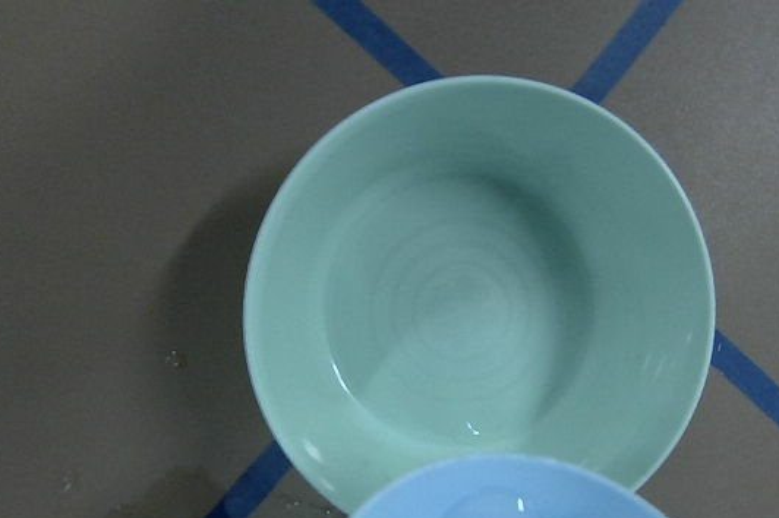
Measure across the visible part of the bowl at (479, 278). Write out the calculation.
Real span ≈ 11.8 cm
Edge pixels: (245, 307), (709, 269)
Span in the image = sqrt((709 - 245)^2 + (307 - 269)^2) = 466 px
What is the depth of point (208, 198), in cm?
20.1
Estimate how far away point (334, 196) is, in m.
0.183
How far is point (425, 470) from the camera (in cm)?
14.0
